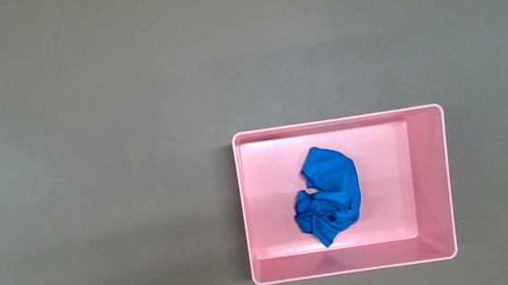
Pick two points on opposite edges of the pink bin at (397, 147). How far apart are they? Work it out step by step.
True size ≈ 34.0 cm
Opposite edges: (243, 210), (449, 180)
Size in the image = √((449 − 243)² + (210 − 180)²) = 208 px
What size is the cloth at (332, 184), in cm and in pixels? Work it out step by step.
True size ≈ 16.0 cm
Opposite edges: (321, 240), (339, 151)
Size in the image = √((339 − 321)² + (240 − 151)²) = 91 px
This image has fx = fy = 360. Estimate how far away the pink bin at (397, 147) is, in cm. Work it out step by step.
Distance from the camera = focal length × true size / size in the image = 360 × 34.0 / 208 = 58.8 cm
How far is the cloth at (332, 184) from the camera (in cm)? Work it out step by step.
Distance from the camera = focal length × true size / size in the image = 360 × 16.0 / 91 = 63.3 cm
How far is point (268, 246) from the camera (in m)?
0.657
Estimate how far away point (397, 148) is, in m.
0.636
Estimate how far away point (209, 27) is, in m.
0.626
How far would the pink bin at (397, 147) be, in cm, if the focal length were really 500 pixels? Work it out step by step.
Distance from the camera = focal length × true size / size in the image = 500 × 34.0 / 208 = 81.7 cm
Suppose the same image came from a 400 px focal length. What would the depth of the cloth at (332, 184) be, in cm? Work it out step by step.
Distance from the camera = focal length × true size / size in the image = 400 × 16.0 / 91 = 70.3 cm
